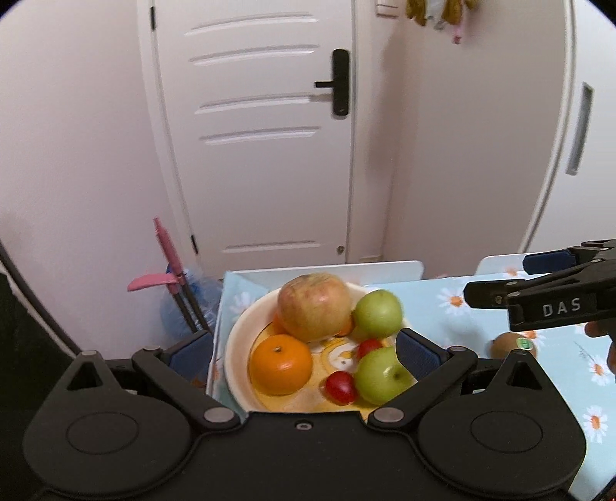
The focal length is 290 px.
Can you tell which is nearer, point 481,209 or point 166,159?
point 481,209

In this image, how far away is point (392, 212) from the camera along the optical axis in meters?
1.283

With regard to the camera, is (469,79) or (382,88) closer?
(469,79)

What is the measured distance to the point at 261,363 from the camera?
0.253 metres

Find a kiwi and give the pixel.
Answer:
(513,345)

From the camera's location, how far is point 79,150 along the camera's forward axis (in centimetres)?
54.4

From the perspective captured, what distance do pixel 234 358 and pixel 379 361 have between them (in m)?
0.144

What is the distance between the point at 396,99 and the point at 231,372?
1149 millimetres

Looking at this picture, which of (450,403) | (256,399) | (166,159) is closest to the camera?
(450,403)

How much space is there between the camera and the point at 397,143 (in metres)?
1.092

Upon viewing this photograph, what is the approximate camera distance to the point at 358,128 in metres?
1.060

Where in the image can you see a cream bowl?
[235,346]

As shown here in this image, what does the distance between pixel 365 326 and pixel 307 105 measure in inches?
38.93

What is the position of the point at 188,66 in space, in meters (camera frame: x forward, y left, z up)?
(0.836, 0.444, 0.766)

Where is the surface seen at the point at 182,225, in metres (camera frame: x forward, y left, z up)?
(1.277, 0.583, 0.199)

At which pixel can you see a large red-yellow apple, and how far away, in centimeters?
(314, 306), 25.2 centimeters

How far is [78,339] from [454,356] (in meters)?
0.789

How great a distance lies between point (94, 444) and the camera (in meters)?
0.040

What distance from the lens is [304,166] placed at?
3.801 feet

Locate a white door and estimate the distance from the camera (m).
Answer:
[262, 135], 1.057 m

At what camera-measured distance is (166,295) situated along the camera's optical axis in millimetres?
911
